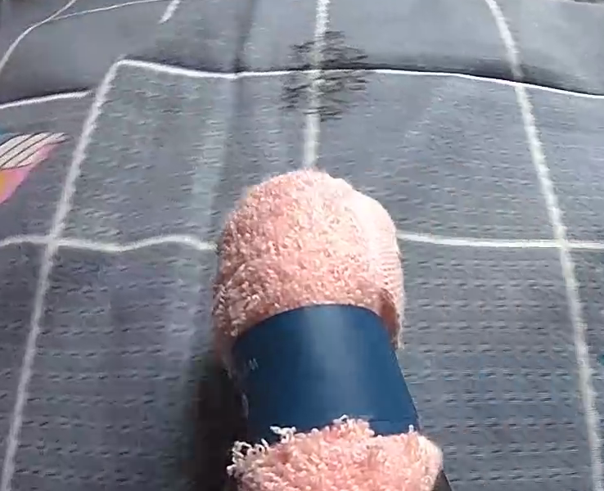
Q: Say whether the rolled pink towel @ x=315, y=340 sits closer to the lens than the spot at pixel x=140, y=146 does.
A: yes
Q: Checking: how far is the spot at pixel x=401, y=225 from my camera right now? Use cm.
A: 19.4 cm
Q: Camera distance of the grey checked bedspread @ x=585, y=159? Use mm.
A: 214 mm
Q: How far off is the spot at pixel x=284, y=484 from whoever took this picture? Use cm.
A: 8.5 cm
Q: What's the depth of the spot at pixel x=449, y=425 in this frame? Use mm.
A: 148 mm
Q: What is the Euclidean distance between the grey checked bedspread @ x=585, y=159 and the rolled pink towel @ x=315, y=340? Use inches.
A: 7.2 in
